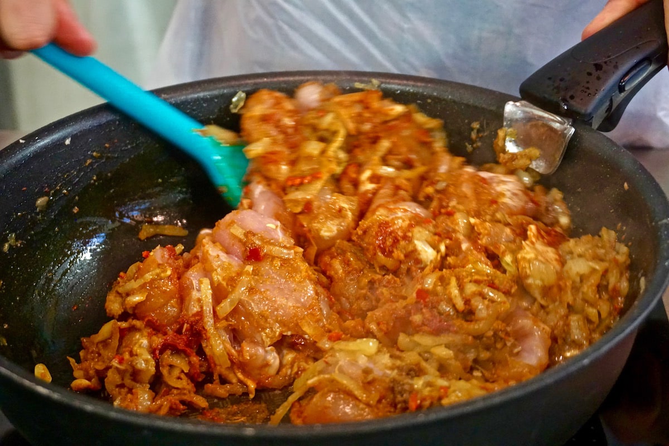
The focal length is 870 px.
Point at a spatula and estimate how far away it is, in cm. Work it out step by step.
Location: (156, 117)
Opposite edges: (46, 45), (243, 178)
Span in pixels = sqrt((243 - 46)^2 + (178 - 45)^2) = 238 px
Physical span: about 12.5 cm
Depth = focal length * physical span / span in pixels = 870 * 12.5 / 238 = 45.7 cm
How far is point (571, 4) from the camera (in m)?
0.518
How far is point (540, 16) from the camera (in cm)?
52.4
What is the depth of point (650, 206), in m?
0.379
